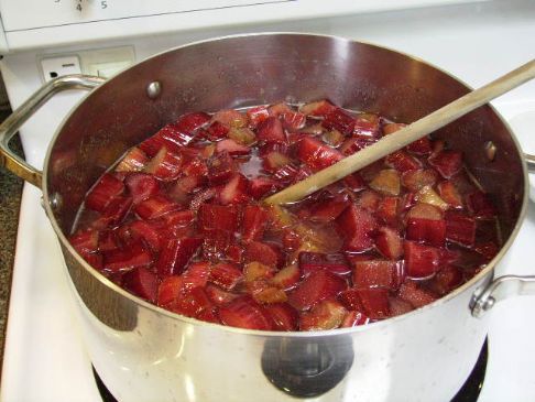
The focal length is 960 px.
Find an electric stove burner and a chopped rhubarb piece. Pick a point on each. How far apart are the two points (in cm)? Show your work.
Electric stove burner: pixel (462, 395), depth ≈ 59.9 cm
Chopped rhubarb piece: pixel (316, 289), depth ≈ 58.2 cm
Gap across the image ≈ 11.5 cm
Depth gap = 59.9 - 58.2 = 1.7 cm
Distance = √(gap across the image² + depth gap²) = √(11.5² + 1.7²) = 11.6 cm
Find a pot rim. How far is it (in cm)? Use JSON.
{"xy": [273, 333], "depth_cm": 46.0}
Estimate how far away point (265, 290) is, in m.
0.59
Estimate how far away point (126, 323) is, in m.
0.50
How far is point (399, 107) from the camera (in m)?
0.73
